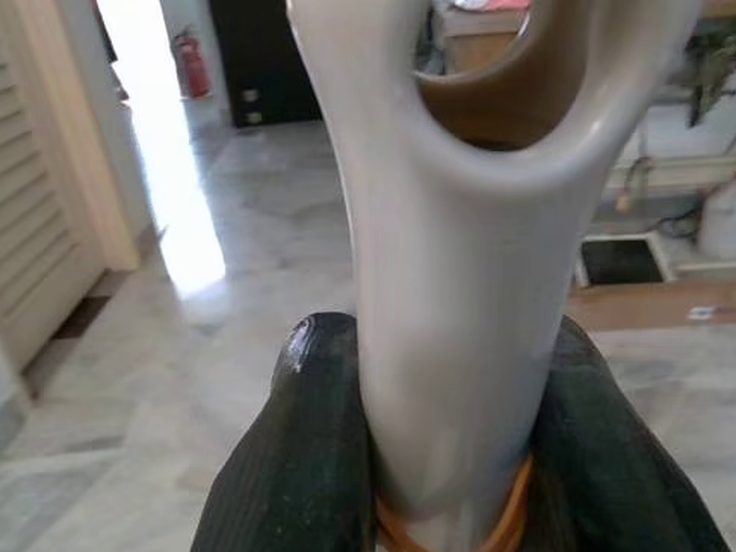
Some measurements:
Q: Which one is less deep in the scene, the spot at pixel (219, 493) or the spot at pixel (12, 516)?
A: spot at pixel (219, 493)
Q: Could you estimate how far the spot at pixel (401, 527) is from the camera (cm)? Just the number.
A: 7.3
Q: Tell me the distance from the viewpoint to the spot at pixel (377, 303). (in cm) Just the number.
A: 6.1
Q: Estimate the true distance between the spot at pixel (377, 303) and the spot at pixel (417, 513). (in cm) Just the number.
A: 2.8
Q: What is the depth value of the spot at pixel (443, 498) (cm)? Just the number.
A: 6.9
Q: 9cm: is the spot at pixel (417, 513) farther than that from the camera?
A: no
